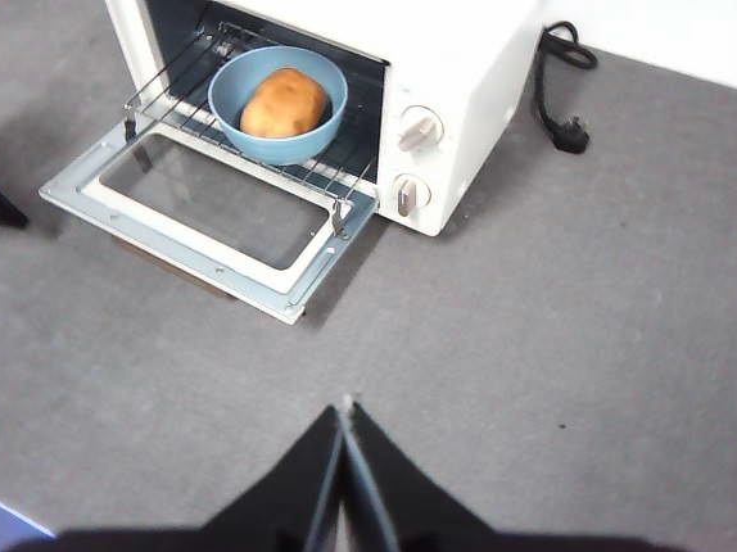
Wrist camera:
Input: If the left arm grips the black plug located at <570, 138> across its width and the right arm grips the blue bowl located at <233, 86> the same way, which arm's gripper is open narrower, right arm or left arm?
[1] right arm
[2] left arm
Output: 2
Input: If the blue bowl located at <233, 86> were slid sideways to the nearer side edge of the photo, which edge would it reach, right or left?
[1] right
[2] left
Output: 2
Input: Would a photo of the black plug taken from the same distance as one of the blue bowl located at <233, 86> show it smaller?
[1] no
[2] yes
Output: 2
Input: To retreat from the black plug, should a gripper at the image's centre head right or left in the picture?
[1] left
[2] right
Output: 1
Input: To slip past the black plug without contact, should the gripper travel along the left or right part of the frame?
[1] right
[2] left
Output: 2
